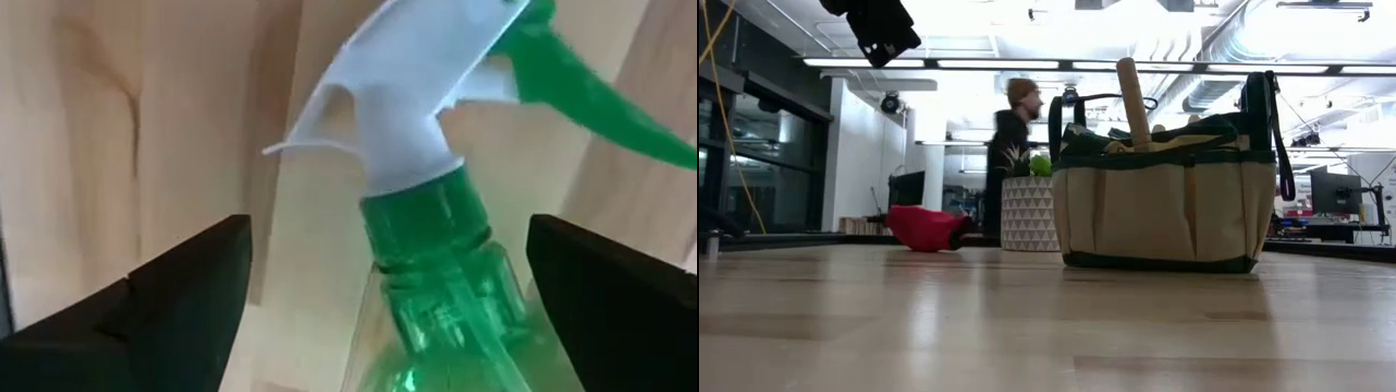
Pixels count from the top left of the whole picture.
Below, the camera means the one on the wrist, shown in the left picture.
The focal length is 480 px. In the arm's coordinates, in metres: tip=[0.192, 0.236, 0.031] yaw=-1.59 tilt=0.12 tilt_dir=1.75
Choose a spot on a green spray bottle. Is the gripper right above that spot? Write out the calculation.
Green spray bottle: at (455, 283)
Going straight down, the gripper lands at: (401, 213)
Error right in the picture ≈ 0.013 m
Error up in the picture ≈ -0.016 m
Picture right, in the arm's axes = (cos(yaw), sin(yaw)) = (cos(-1.59), sin(-1.59)) = (-0.019, -1.000)
Picture up, in the arm's axes = (-sin(yaw), cos(yaw)) = (1.000, -0.019)
Move = error right × picture right + error up × picture up = 0.013 × (-0.019, -1.000) + (-0.016) × (1.000, -0.019) = (-0.016, -0.013) m
New position = tip + move = (0.192, 0.236) + (-0.016, -0.013) = (0.176, 0.223) m
Length of the move = √((-0.016)² + (-0.013)²) = 0.021 m
Lined up (within 0.02 m)? 0.021 ≥ 0.02, so no
